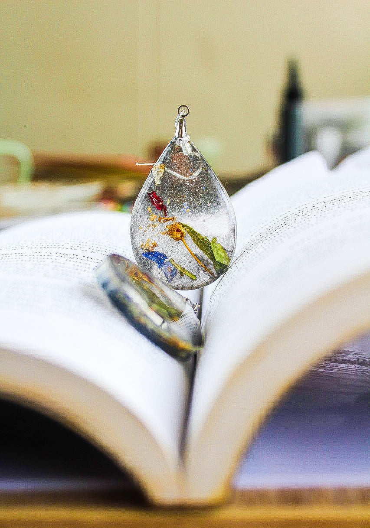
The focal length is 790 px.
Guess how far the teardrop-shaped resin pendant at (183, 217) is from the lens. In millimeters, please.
204 millimeters
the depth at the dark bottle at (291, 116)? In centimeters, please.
74.9 centimeters
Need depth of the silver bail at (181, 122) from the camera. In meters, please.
0.202 meters
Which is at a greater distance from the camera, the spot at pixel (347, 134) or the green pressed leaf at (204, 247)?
the spot at pixel (347, 134)
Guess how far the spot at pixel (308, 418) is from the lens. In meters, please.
0.176 meters
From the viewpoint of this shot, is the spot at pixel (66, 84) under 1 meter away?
yes
